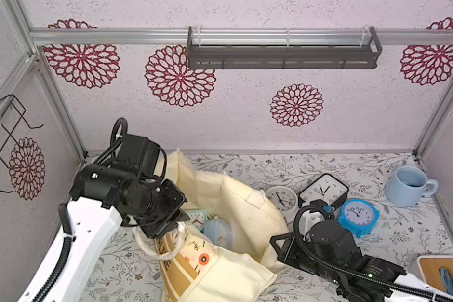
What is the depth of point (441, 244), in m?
1.008
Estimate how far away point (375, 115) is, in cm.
116.5
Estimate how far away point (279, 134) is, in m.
1.236
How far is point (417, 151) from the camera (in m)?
1.261
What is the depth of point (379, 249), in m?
1.002
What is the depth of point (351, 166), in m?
1.204
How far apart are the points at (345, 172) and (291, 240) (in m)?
0.577
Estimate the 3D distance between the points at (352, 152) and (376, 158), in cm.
8.1
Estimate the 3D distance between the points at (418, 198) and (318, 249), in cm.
63.7
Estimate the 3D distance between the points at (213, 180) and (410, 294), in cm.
45.8
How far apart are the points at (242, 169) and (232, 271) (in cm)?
53.2
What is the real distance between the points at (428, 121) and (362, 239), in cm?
48.8
